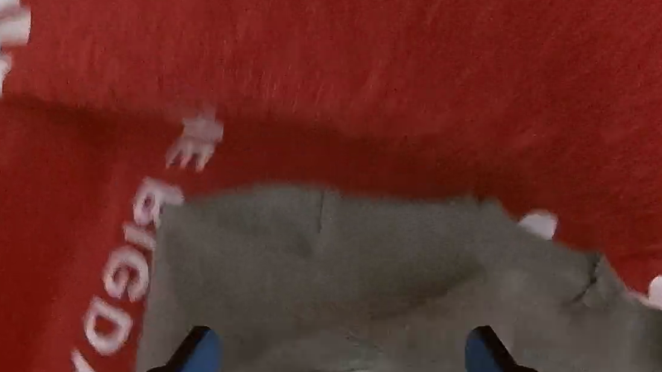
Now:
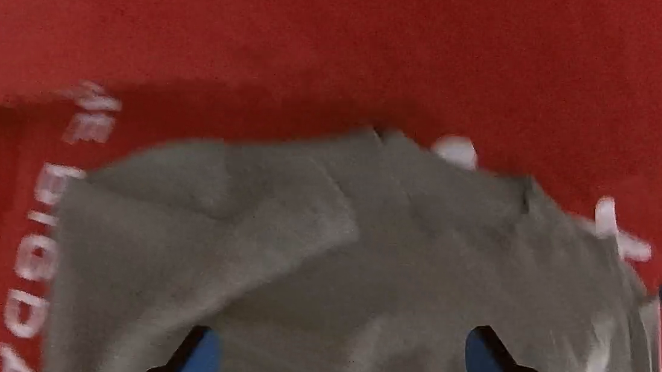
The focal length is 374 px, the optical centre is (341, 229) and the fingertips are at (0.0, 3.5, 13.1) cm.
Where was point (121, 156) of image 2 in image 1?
[220, 187]
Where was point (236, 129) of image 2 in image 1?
[341, 176]
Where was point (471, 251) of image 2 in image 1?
[538, 315]
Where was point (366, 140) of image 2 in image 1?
[463, 205]
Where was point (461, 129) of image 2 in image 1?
[550, 204]
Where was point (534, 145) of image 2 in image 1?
[609, 222]
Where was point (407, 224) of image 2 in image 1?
[484, 284]
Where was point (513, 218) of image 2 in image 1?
[580, 288]
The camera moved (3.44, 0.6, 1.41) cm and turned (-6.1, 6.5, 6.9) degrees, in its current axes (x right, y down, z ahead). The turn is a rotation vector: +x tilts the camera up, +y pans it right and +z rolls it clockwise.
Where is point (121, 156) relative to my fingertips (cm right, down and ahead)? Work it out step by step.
Match in image 1: (220, 187)
Lens distortion: too large to triangulate
Estimated depth ≈ 21.5 cm
Right of the camera ≈ -14.7 cm
Down from the camera ≈ -4.9 cm
From the fingertips = (right, down, depth) - fingertips = (-14.7, -4.9, 21.5) - (0.0, 3.5, 13.1) = (-14.7, -8.4, 8.4) cm
Between the fingers? no
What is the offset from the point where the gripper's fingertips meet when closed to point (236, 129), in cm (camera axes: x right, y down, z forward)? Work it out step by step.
Match in image 1: (341, 176)
Lens distortion: too large to triangulate
Estimated depth ≈ 21.8 cm
Right of the camera ≈ -6.5 cm
Down from the camera ≈ -6.1 cm
From the fingertips = (right, down, depth) - fingertips = (-6.5, -6.1, 21.8) - (0.0, 3.5, 13.1) = (-6.5, -9.6, 8.7) cm
Between the fingers? no
